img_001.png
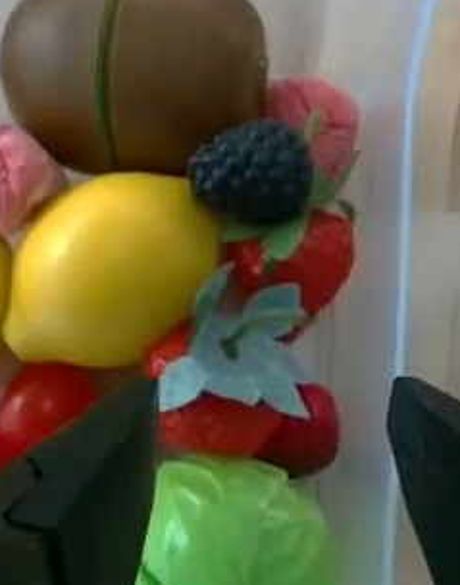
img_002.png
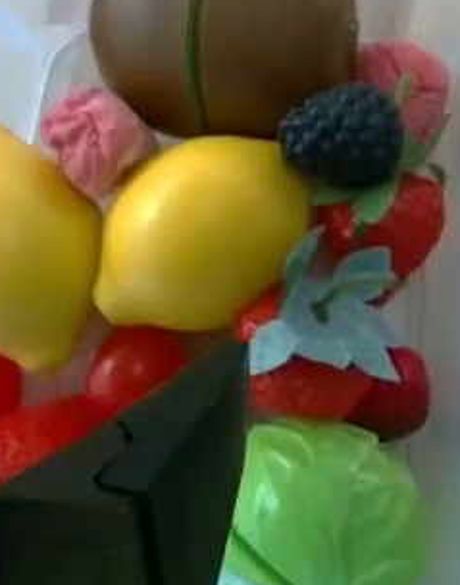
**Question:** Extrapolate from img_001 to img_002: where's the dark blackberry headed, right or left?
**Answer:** right

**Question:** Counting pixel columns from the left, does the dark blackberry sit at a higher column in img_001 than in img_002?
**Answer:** no

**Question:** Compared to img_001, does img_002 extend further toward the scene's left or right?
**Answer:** left

